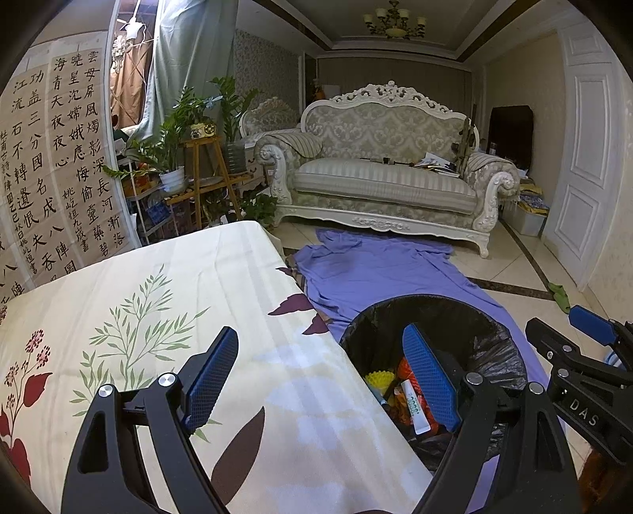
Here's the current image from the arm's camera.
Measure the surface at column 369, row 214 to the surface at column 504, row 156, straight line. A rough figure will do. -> That's roughly 2.7 meters.
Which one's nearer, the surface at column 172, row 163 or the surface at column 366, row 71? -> the surface at column 172, row 163
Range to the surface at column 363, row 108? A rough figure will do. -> It's about 1.8 meters away.
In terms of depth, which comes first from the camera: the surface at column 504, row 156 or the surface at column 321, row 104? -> It's the surface at column 321, row 104.
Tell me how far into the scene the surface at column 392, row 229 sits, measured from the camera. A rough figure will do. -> 1.6 meters or so.
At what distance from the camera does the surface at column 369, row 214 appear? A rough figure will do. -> Roughly 1.6 meters from the viewpoint.
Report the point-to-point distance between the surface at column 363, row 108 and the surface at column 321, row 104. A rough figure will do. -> Roughly 0.4 meters in a straight line.
